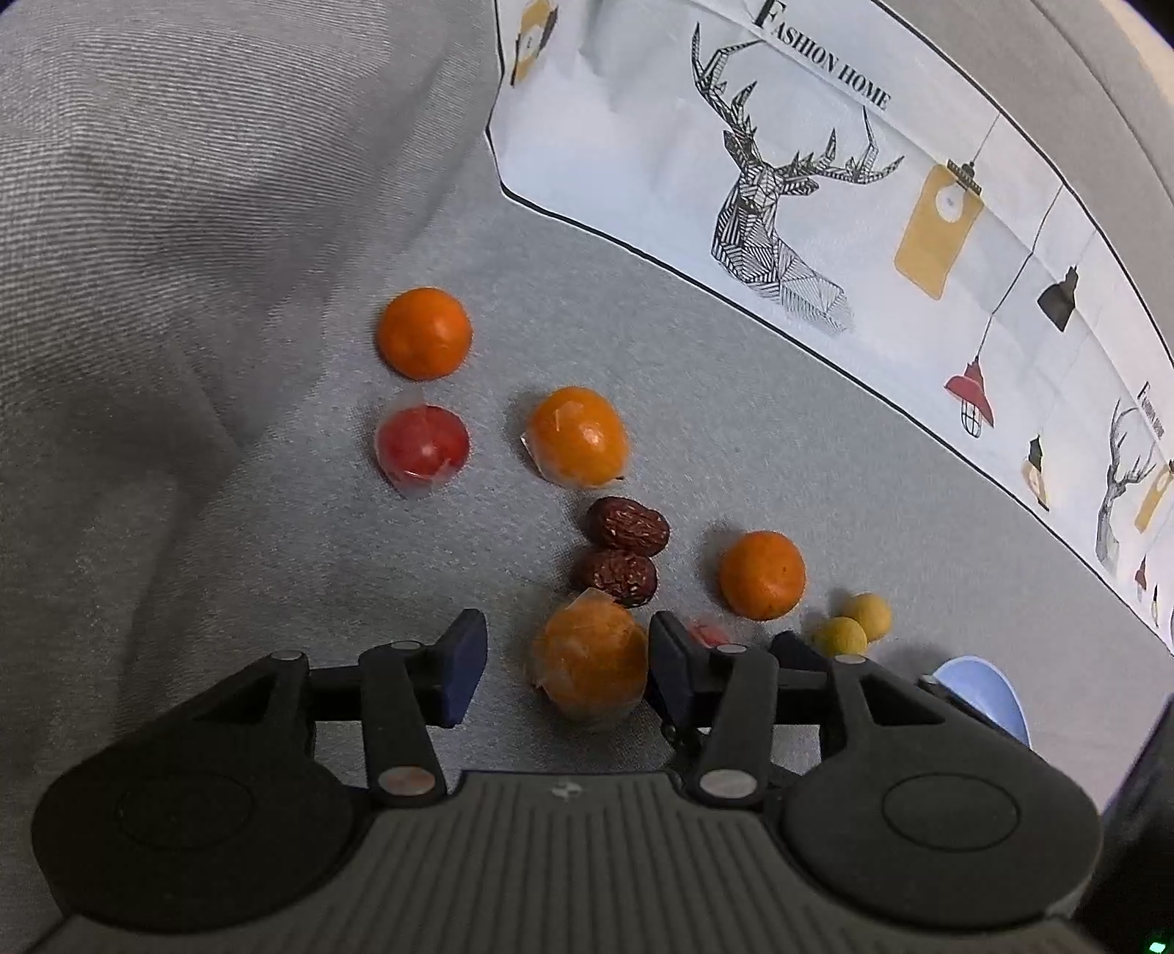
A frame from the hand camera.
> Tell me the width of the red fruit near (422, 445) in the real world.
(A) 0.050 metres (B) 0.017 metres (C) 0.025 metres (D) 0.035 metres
(D) 0.035 metres
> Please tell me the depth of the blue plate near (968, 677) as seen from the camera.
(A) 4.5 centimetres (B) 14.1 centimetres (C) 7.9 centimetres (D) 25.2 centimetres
(D) 25.2 centimetres
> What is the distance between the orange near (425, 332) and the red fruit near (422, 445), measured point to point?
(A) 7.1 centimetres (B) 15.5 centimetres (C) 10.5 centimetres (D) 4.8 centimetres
(D) 4.8 centimetres
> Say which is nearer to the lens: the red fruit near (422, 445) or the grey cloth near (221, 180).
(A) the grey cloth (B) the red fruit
(A) the grey cloth
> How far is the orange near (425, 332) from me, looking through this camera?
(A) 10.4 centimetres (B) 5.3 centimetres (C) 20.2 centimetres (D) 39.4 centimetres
(C) 20.2 centimetres
